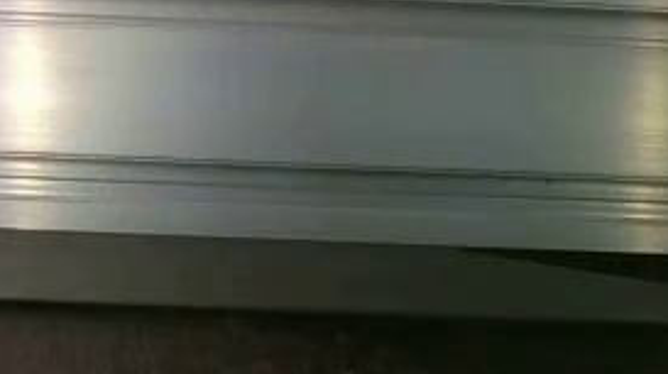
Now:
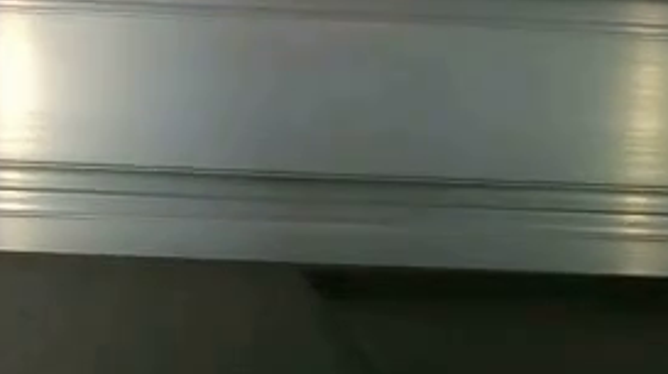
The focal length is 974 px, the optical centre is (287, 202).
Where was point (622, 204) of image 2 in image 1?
[633, 198]
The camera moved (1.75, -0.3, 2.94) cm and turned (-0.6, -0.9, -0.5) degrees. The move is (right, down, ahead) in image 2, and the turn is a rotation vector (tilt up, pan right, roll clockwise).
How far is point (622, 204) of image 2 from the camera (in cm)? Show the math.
Match in image 1: (633, 198)
Lens distortion: small
With the camera's turn undone = (633, 198) rotated by (0.6, 0.9, 0.5) degrees = (650, 191)
Shift in x = 650 - 622 = 28 px
Pixels from centre = 650 - 287 = 363 px
Depth = (focal length * move right - pixels from centre * move ahead) / shift = (974 * 1.75 - 363 * 2.94) / 28 = (1704.5 - 1067.22) / 28 = 637.28 / 28 = 22.8 cm
